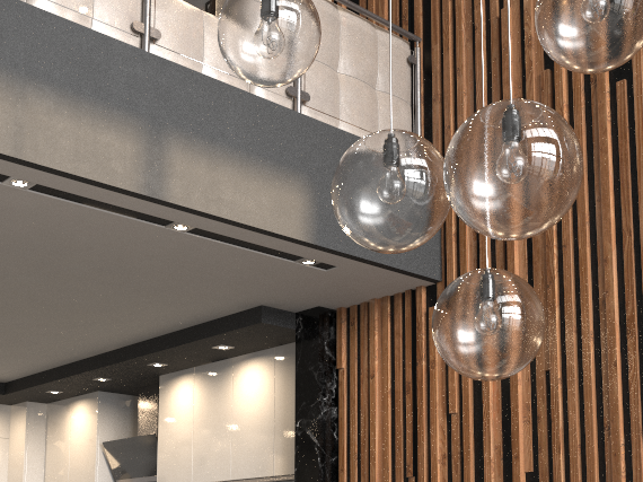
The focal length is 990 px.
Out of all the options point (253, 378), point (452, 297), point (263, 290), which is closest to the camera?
point (452, 297)

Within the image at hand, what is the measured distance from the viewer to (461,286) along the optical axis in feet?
6.76

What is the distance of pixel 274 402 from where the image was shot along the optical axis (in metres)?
5.99

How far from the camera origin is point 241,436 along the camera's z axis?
20.2 ft

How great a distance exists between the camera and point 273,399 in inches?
236

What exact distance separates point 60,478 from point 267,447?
2669 mm

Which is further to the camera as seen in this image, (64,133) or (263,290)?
(263,290)

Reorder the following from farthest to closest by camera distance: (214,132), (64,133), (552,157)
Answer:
1. (214,132)
2. (64,133)
3. (552,157)

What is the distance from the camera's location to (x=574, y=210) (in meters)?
4.60

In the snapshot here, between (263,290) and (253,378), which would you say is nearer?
(263,290)

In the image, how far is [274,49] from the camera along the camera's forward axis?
5.86 feet

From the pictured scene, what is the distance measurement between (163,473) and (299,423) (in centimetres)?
170

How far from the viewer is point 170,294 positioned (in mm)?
5326

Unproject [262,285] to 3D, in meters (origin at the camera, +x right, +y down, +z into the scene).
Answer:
(-0.31, 0.23, 5.16)

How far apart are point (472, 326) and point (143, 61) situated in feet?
8.22

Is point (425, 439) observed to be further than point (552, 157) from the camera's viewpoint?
Yes

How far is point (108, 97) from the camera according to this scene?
3961 mm

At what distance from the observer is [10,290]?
526cm

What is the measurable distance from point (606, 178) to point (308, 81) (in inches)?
57.1

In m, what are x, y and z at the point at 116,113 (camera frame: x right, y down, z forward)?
(-0.80, -0.48, 3.97)

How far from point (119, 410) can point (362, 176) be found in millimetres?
6198

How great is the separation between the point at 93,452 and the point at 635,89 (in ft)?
16.0

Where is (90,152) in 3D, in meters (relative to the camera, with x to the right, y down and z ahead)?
(-0.87, -0.33, 3.84)
